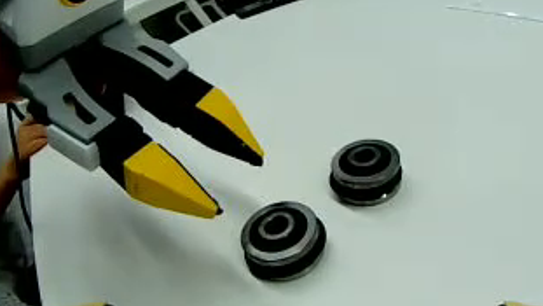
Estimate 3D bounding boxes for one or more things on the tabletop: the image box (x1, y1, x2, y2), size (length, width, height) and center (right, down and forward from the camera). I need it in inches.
- black metal bearing: [241, 201, 326, 282], [1.6, 1.4, 0.8], [0.3, 1.9, 7.5] in

